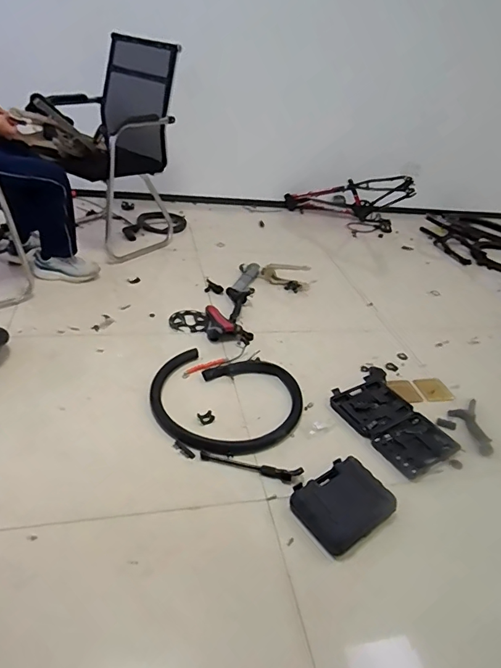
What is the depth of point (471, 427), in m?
1.475
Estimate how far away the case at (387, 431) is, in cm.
148.2
